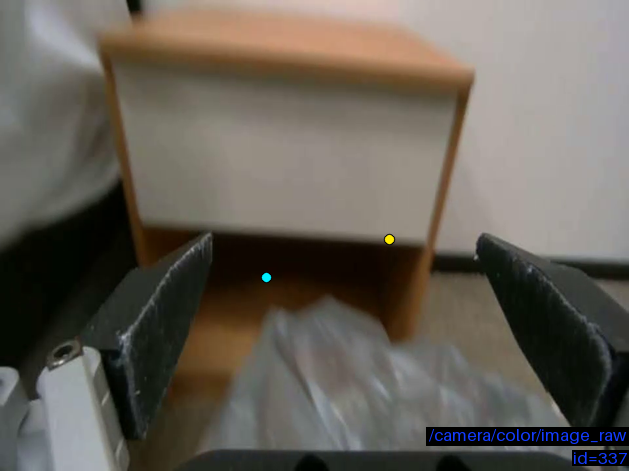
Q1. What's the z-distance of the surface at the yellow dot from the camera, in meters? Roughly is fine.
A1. ~0.40 m.

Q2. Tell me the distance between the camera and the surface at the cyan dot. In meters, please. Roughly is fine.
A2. ~0.65 m.

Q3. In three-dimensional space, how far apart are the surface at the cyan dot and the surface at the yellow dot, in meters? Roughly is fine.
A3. ~0.32 m.

